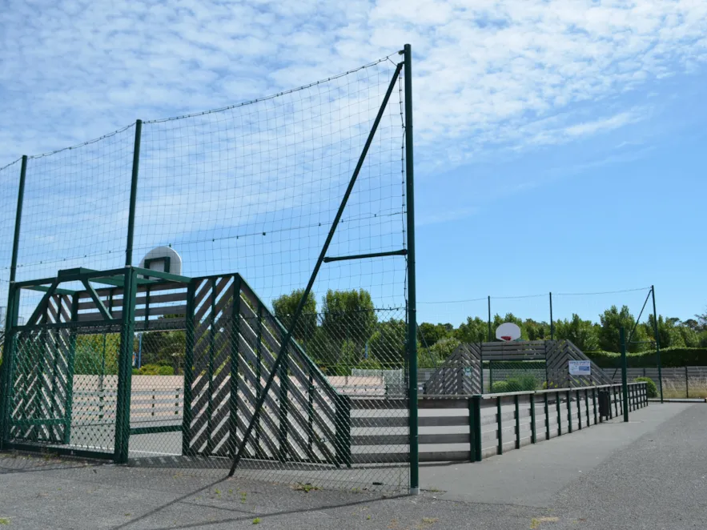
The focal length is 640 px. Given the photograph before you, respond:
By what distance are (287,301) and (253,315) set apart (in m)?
2.03

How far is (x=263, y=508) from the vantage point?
6.22 meters

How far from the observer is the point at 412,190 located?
7.31 m

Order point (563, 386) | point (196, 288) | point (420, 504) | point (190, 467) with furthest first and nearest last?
1. point (563, 386)
2. point (196, 288)
3. point (190, 467)
4. point (420, 504)

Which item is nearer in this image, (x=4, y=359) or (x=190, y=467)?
(x=190, y=467)

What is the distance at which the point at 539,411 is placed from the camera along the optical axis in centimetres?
1300

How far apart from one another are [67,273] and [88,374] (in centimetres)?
508

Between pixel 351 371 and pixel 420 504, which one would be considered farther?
pixel 351 371

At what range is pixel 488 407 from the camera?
9.83 metres

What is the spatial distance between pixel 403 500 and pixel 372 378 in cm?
472

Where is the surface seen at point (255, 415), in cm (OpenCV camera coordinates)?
(-114, 177, 756)

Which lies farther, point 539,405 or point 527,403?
point 539,405

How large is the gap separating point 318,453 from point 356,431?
0.69 meters

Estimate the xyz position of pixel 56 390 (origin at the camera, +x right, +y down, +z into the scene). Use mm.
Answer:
(-5112, 2157, 11196)

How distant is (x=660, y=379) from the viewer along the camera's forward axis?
2688cm

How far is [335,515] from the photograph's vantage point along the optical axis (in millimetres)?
5965

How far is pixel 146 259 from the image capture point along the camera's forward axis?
11.0 metres

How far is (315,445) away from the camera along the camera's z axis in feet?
29.2

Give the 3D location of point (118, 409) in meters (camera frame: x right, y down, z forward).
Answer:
(-3.38, 2.08, 9.34)

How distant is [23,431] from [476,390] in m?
18.4

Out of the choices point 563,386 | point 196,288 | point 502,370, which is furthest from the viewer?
point 502,370

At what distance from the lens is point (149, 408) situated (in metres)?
16.3

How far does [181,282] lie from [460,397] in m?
4.72
